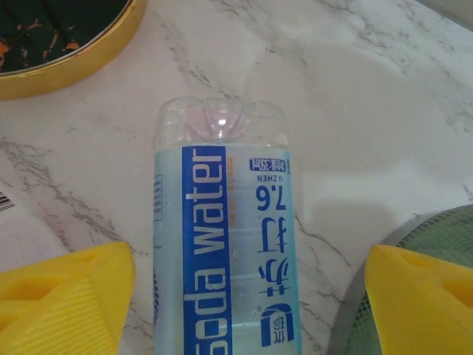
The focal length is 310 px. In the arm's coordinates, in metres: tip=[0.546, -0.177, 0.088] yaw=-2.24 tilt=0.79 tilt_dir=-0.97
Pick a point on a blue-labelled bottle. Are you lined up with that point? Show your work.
Blue-labelled bottle: pixel (226, 279)
Where the gripper would land, going straight down: (237, 256)
Error right in the picture ≈ -0.004 m
Error up in the picture ≈ -0.007 m
Picture right, in the arm's axes = (cos(yaw), sin(yaw)) = (cos(-2.24), sin(-2.24)) = (-0.620, -0.784)
Picture up, in the arm's axes = (-sin(yaw), cos(yaw)) = (0.784, -0.620)
Move = error right * picture right + error up * picture up = -0.004 * (-0.620, -0.784) + (-0.007) * (0.784, -0.620) = (-0.003, 0.007) m
New position = tip + move = (0.546, -0.177) + (-0.003, 0.007) = (0.543, -0.170) m
Distance to move = sqrt((-0.003)^2 + 0.007^2) = 0.008 m
Lined up (within 0.02 m)? 0.008 < 0.02, so yes
